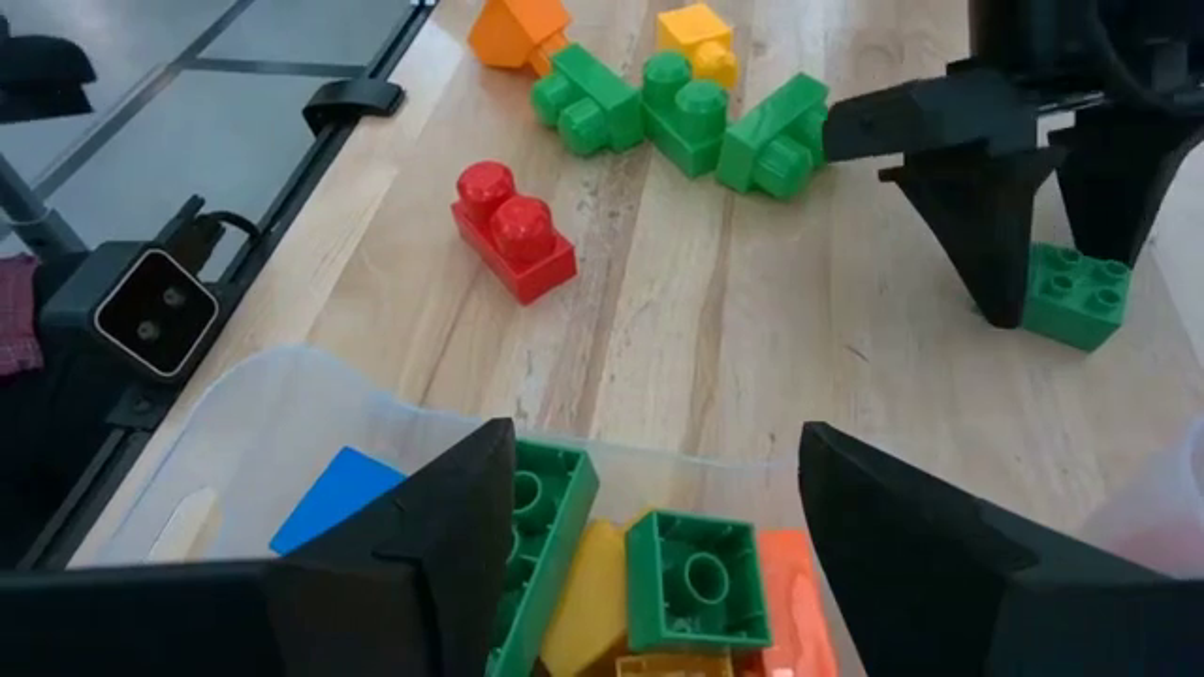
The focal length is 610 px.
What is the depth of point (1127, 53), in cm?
20.4
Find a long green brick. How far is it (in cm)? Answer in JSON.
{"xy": [584, 100], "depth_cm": 32.0}
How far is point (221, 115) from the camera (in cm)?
181.5
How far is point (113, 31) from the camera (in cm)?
215.7
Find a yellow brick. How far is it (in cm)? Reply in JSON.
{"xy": [691, 29], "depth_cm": 33.9}
